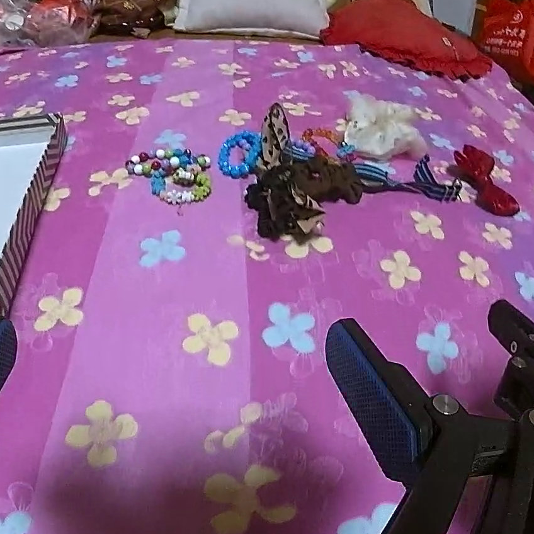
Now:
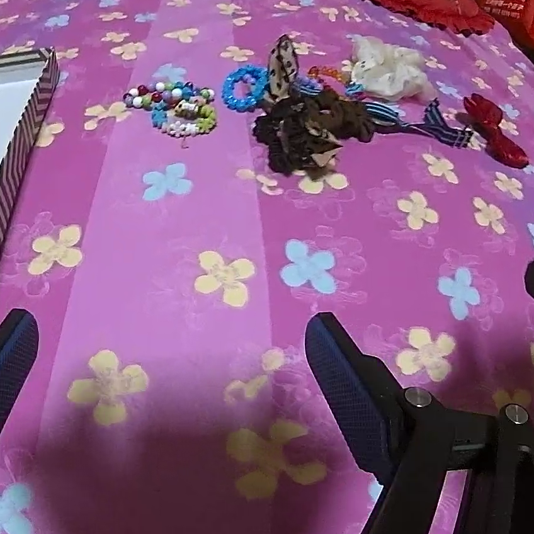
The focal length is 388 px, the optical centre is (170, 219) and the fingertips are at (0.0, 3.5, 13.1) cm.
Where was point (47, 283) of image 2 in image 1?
[51, 340]
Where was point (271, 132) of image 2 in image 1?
[261, 199]
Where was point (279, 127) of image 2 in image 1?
[268, 195]
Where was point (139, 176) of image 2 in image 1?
[137, 243]
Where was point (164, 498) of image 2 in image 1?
[146, 530]
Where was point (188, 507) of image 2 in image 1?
out of view
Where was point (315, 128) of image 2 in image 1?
[300, 196]
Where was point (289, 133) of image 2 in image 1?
[276, 202]
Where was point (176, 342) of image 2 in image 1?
[164, 395]
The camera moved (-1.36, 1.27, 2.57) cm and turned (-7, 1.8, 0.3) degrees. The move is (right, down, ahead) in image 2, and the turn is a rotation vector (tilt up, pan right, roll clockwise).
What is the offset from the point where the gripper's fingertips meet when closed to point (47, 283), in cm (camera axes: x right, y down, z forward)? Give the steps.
Same point in image 1: (51, 340)
Lens distortion: too large to triangulate
Depth ≈ 22.5 cm
Right of the camera ≈ -7.4 cm
Down from the camera ≈ 3.9 cm
Offset = (right, down, depth) - fingertips = (-7.4, 3.9, 22.5) - (0.0, 3.5, 13.1) = (-7.4, 0.4, 9.4) cm
Between the fingers? no
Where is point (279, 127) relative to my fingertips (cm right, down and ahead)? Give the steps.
Same point in image 1: (268, 195)
Lens distortion: too large to triangulate
Depth ≈ 28.3 cm
Right of the camera ≈ 8.4 cm
Down from the camera ≈ -7.0 cm
Offset = (right, down, depth) - fingertips = (8.4, -7.0, 28.3) - (0.0, 3.5, 13.1) = (8.4, -10.5, 15.2) cm
Between the fingers? no
